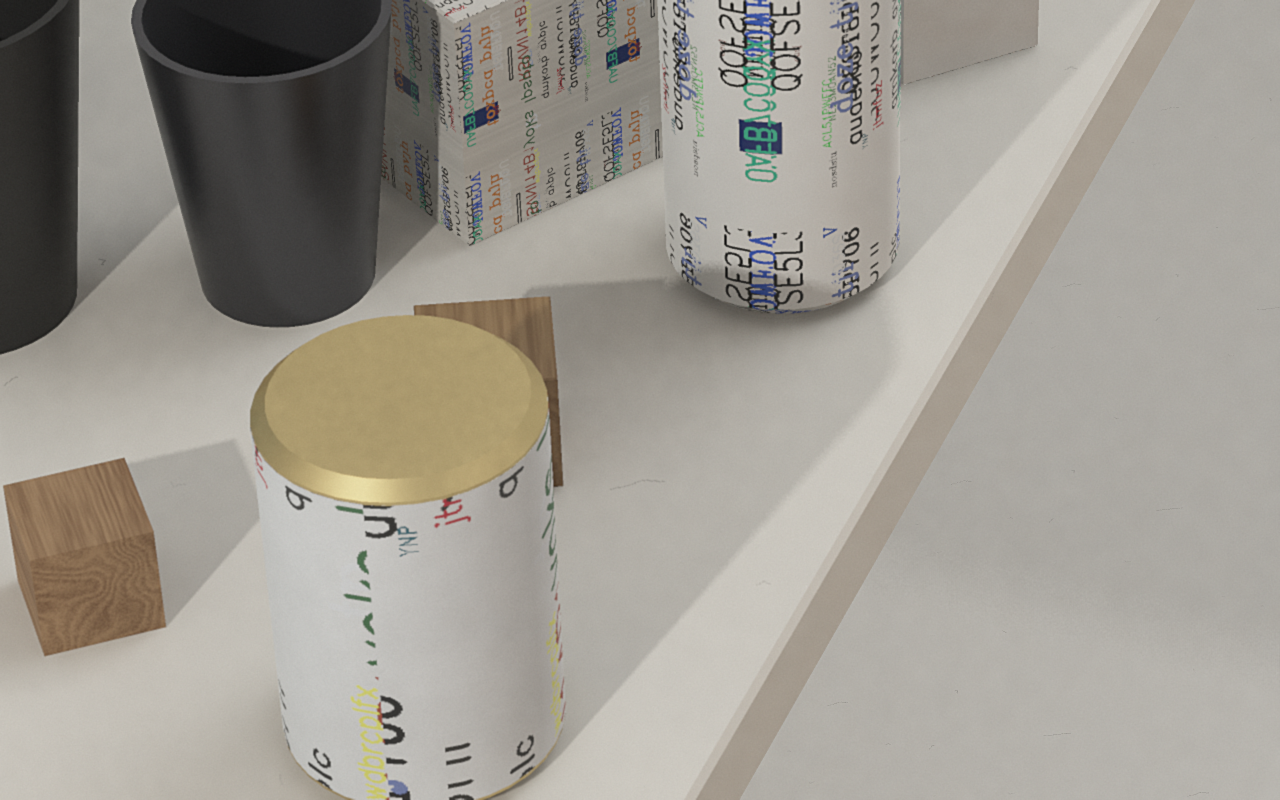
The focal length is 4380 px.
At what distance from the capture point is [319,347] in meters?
1.099

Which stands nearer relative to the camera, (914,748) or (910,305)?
(910,305)

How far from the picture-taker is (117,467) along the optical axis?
118.6 cm

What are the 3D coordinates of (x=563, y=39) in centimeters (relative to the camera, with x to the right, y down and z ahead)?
(-2.3, -10.7, 130.0)

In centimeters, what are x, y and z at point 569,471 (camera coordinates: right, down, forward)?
(-2.0, 2.0, 123.2)

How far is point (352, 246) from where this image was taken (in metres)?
1.281

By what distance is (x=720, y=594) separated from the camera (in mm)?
1188

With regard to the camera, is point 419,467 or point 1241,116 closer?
point 419,467

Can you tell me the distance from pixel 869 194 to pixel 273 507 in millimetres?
259

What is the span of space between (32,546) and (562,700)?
0.148m

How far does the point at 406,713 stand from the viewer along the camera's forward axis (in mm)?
1098

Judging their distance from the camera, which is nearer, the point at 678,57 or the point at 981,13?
the point at 678,57

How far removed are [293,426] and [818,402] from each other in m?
0.225

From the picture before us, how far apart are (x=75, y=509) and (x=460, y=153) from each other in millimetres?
189

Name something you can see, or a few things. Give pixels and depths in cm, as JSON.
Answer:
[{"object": "cube", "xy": [85, 556], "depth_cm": 116.2}]

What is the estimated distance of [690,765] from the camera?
3.724 ft

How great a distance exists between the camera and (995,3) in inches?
54.18

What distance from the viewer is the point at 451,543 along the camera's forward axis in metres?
1.067
